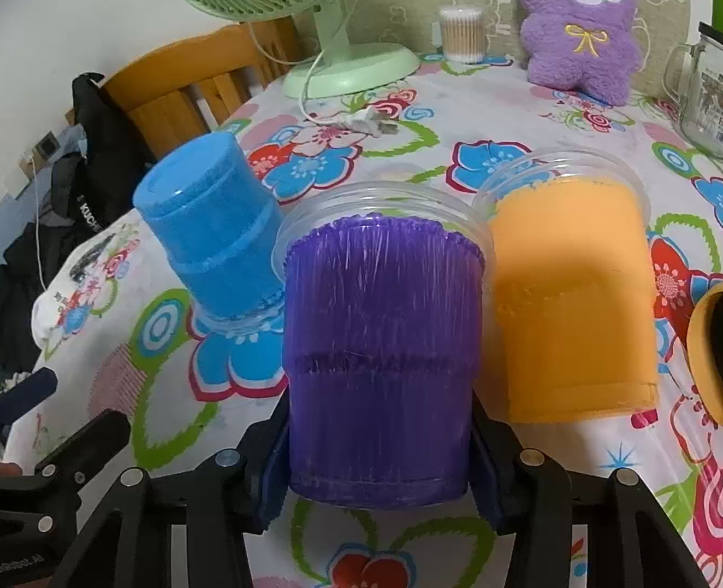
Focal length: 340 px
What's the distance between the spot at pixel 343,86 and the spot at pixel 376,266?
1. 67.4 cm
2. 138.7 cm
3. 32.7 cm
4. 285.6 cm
3
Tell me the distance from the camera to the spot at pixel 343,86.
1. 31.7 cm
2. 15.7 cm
1
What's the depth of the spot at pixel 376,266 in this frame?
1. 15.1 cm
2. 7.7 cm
2
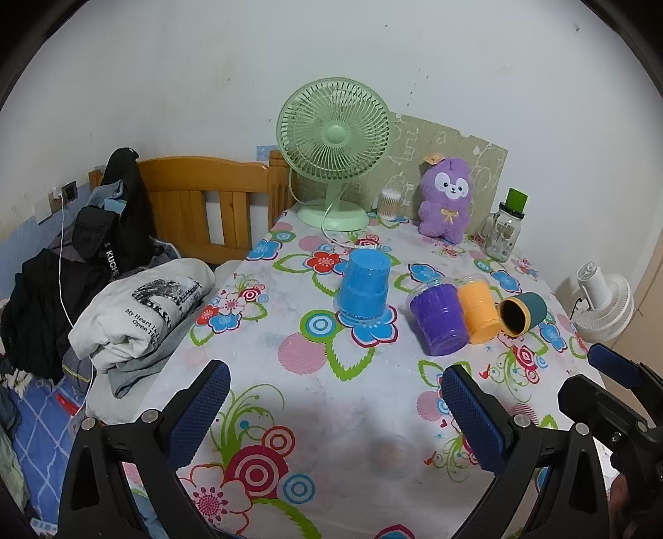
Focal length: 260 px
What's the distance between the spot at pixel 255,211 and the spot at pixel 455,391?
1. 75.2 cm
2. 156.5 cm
1
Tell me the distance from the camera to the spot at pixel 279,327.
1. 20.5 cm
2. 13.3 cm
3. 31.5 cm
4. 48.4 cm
3
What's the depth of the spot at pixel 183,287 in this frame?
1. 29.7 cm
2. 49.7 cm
2
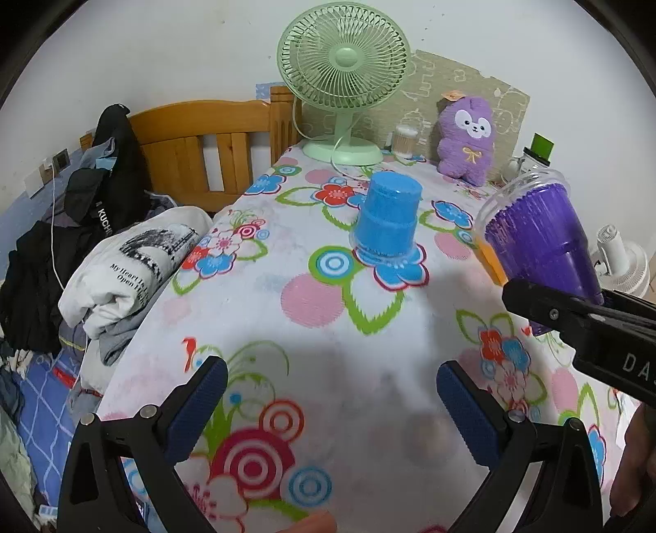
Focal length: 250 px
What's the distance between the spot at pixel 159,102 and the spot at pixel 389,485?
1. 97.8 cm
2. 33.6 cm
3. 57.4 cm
1
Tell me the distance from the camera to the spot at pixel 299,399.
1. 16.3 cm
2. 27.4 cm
1
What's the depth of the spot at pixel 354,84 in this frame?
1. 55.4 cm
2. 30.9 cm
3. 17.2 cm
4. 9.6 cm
2
